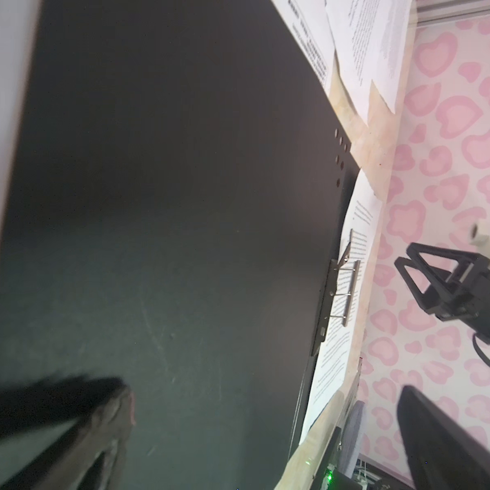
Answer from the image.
**Question:** How distant is the sheet located at x=311, y=19 from the gripper fingertips, in meters?
**Answer:** 0.189 m

